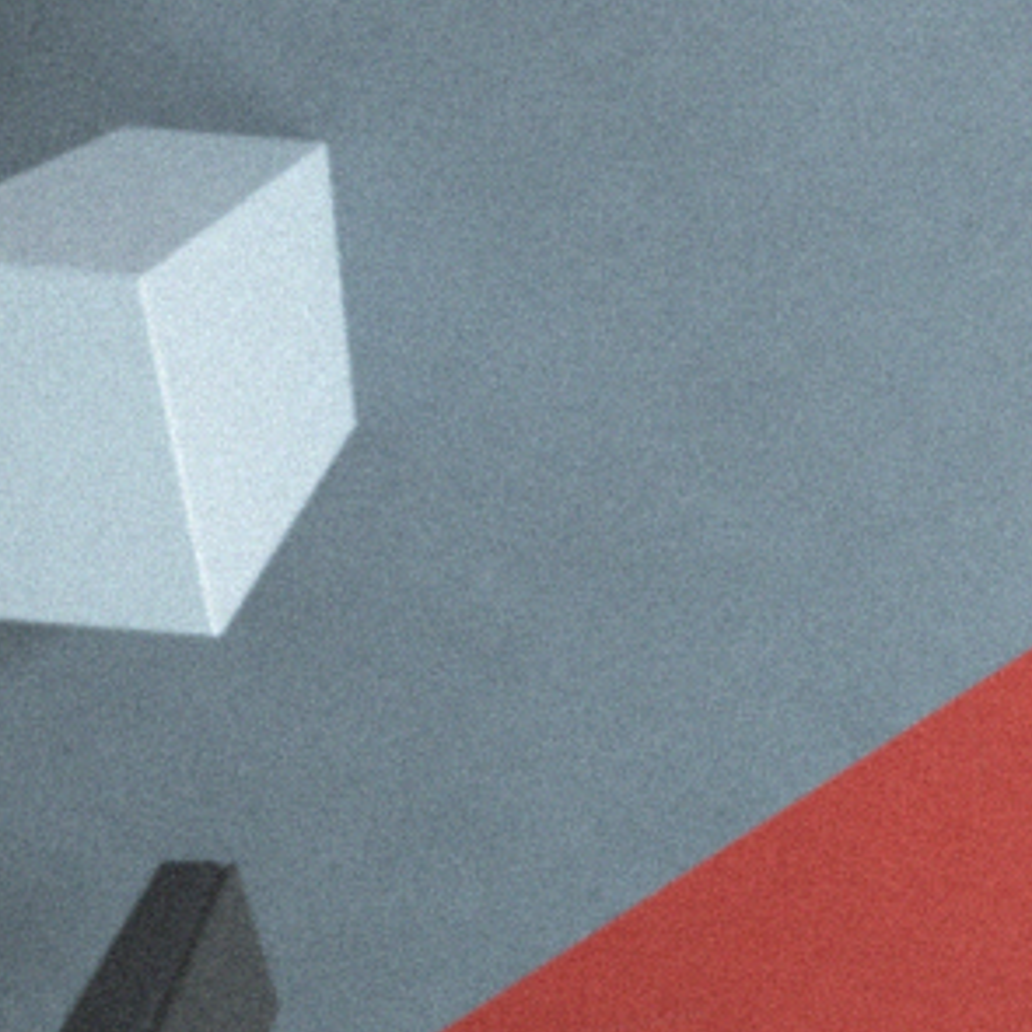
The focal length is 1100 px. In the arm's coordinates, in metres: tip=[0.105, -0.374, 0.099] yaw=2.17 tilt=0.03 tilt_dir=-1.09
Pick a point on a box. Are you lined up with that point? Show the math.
Box: pixel (124, 372)
Where the gripper would land: (693, 307)
Error right in the picture ≈ -0.089 m
Error up in the picture ≈ 0.020 m (measured parallel to the ground, though from here the point appears below the landing spot)
Picture right, in the arm's axes = (cos(yaw), sin(yaw)) = (cos(2.17), sin(2.17)) = (-0.564, 0.826)
Picture up, in the arm's axes = (-sin(yaw), cos(yaw)) = (-0.826, -0.564)
Move = error right × picture right + error up × picture up = -0.089 × (-0.564, 0.826) + 0.020 × (-0.826, -0.564) = (0.034, -0.085) m
Target = tip + move = (0.105, -0.374) + (0.034, -0.085) = (0.139, -0.459) m
Distance to move = √(0.034² + (-0.085)²) = 0.092 m
Lined up (within 0.02 m)? 0.092 ≥ 0.02, so no
